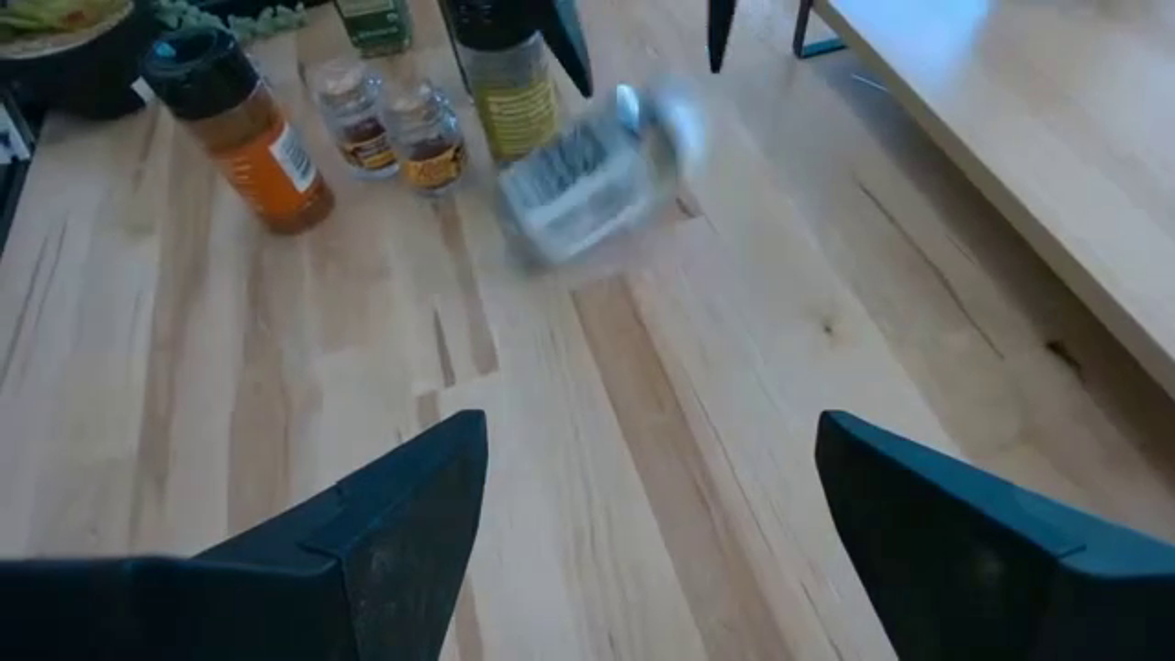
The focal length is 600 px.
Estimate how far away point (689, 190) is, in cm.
34.1
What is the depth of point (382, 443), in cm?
27.2
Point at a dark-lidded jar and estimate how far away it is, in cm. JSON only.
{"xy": [202, 76], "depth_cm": 26.8}
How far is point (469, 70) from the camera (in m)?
0.300
